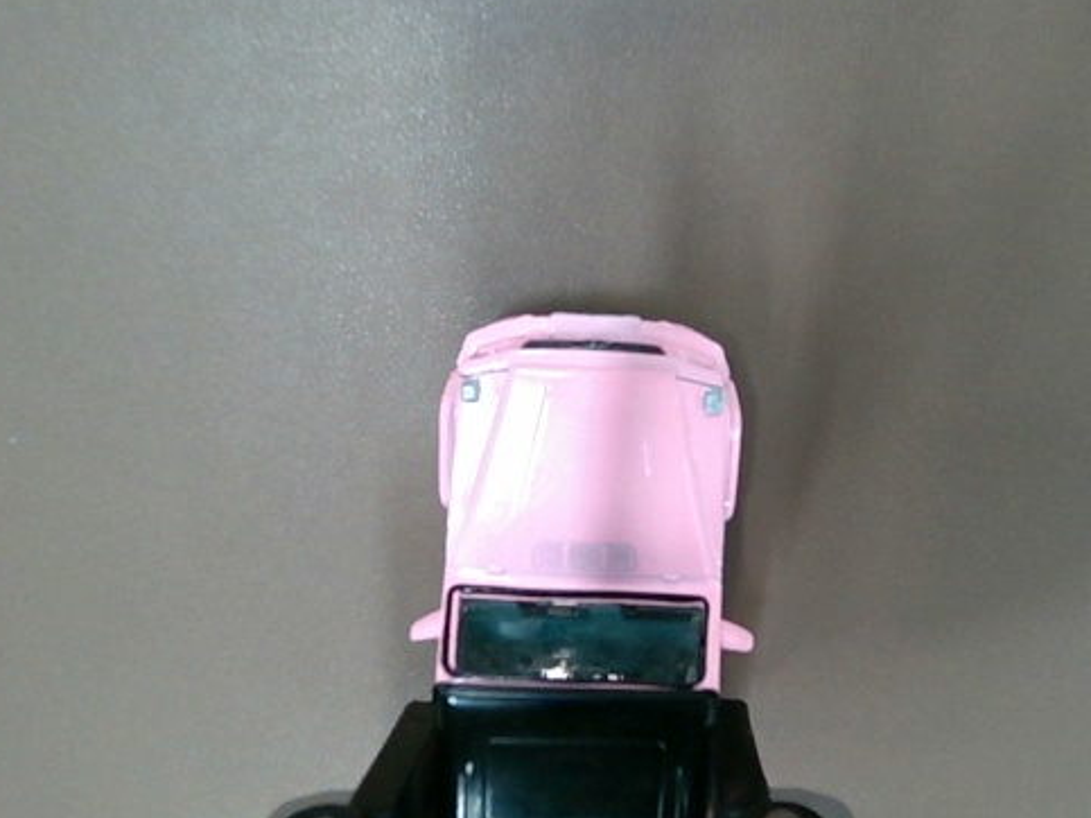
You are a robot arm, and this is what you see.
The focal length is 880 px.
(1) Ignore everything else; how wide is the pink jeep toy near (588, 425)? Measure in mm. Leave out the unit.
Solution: 48
